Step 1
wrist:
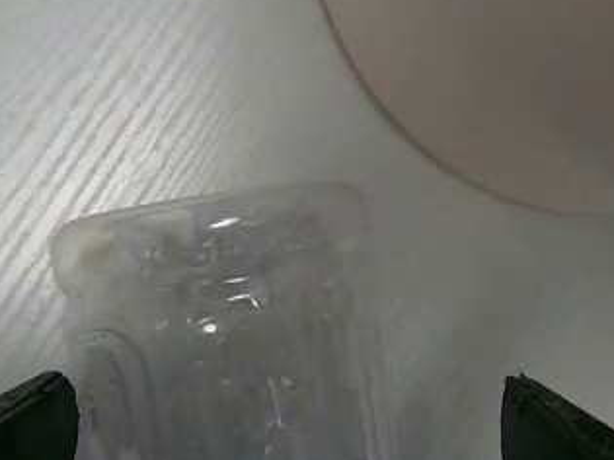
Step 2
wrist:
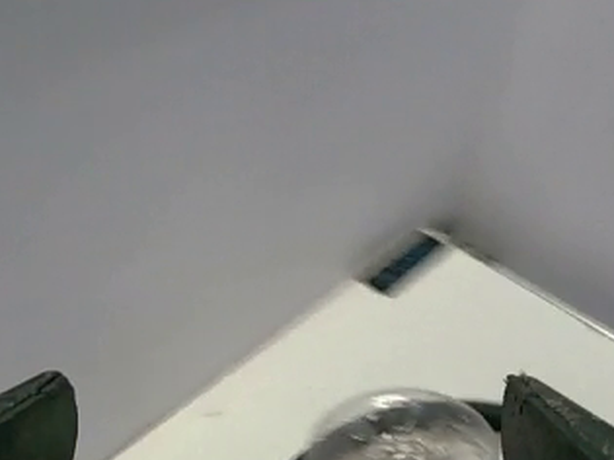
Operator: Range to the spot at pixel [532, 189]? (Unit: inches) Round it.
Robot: 30 inches
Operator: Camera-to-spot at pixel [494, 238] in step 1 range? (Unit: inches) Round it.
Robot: 8 inches
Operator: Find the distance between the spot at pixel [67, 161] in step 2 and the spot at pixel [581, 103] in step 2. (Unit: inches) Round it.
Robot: 19 inches
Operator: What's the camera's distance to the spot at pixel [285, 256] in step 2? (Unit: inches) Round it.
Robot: 23 inches
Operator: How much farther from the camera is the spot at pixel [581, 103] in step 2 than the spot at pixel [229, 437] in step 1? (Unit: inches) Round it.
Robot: 20 inches
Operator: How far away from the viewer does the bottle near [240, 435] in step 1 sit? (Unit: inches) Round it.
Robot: 7 inches
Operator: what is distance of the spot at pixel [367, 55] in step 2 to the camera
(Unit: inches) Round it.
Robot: 22 inches
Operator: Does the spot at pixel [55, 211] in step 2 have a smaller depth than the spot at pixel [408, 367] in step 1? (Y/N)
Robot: N
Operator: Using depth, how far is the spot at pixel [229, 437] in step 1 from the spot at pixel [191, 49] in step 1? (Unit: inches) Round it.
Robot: 4 inches
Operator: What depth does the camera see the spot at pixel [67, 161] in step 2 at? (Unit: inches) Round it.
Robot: 15 inches
